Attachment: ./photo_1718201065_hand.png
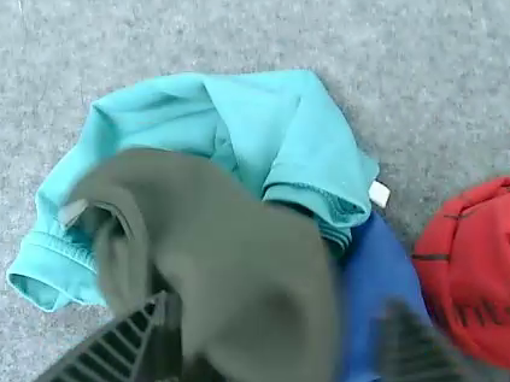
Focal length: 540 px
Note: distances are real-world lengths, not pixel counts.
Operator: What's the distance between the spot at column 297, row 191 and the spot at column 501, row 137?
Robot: 15.2 cm
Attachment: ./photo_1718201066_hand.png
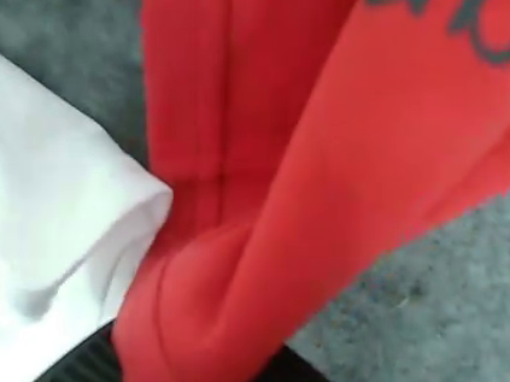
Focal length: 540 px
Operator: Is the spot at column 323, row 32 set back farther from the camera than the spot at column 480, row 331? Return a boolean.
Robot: False
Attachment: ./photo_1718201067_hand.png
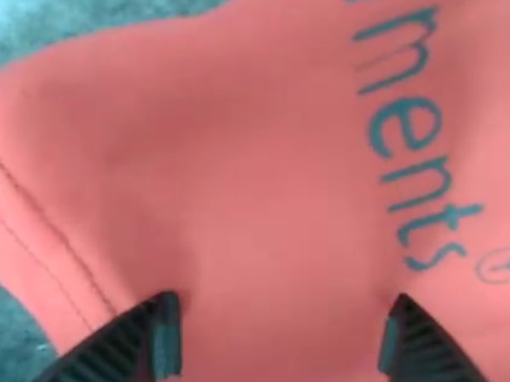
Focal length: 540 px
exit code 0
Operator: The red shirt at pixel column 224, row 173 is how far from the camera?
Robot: 10.7 cm
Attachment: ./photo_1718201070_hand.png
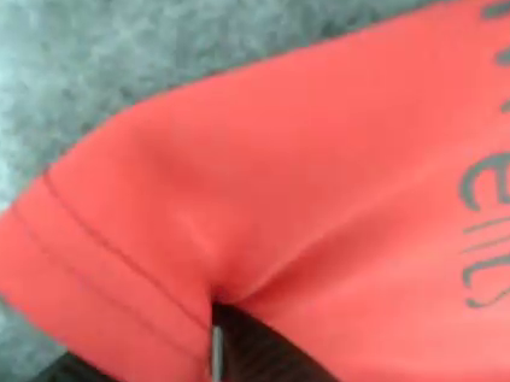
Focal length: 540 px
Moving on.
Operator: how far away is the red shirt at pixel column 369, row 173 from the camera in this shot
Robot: 8.8 cm
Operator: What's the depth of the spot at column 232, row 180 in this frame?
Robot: 8.7 cm
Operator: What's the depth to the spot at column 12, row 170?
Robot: 8.3 cm
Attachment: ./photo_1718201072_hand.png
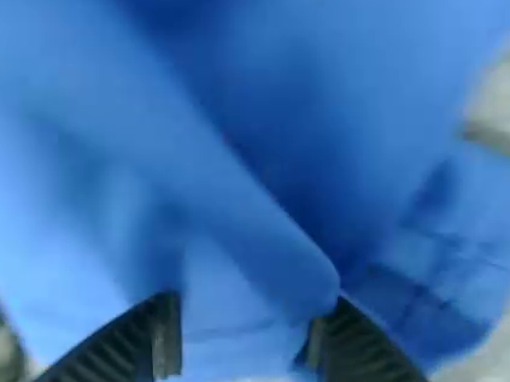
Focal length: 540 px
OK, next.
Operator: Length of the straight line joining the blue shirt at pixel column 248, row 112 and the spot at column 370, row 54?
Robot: 3.0 cm
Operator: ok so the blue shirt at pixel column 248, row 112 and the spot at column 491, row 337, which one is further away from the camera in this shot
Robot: The spot at column 491, row 337
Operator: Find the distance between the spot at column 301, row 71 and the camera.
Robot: 13.0 cm
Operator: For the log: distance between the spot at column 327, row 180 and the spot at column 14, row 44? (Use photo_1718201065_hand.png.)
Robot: 25.0 cm
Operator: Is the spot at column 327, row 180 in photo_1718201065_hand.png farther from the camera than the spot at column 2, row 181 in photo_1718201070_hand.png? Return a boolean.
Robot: True
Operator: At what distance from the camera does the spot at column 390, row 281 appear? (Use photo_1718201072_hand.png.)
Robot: 14.2 cm
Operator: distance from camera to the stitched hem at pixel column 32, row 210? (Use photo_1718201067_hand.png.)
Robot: 10.1 cm
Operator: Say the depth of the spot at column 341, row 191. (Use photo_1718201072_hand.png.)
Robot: 13.9 cm
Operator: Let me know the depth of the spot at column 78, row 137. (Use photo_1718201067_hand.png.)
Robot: 9.9 cm
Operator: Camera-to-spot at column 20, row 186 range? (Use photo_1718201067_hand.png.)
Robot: 9.9 cm
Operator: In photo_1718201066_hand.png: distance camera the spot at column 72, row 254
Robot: 11.7 cm
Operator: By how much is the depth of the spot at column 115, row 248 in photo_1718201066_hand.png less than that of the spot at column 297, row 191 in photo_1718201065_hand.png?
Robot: 13.9 cm
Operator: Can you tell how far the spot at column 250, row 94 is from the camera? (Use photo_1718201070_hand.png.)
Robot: 7.8 cm
